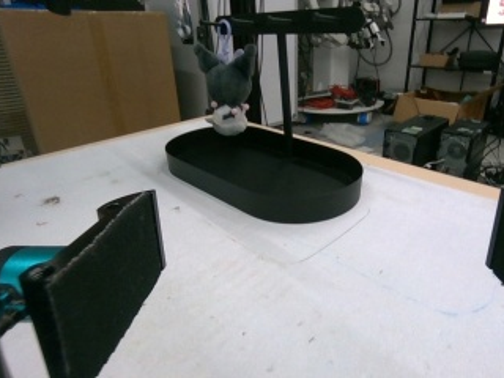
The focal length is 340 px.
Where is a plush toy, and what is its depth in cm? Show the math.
Pixel: (229, 74)
Edges: (225, 63), (225, 134)
Apparent size = 134 - 63 = 71 px
Actual size: about 9.9 cm
Depth = focal length * actual size / apparent size = 340 * 9.9 / 71 = 47.4 cm
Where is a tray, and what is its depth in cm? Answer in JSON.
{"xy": [296, 186], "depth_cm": 41.8}
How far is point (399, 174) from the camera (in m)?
0.45
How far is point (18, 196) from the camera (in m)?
0.41
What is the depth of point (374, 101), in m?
3.27
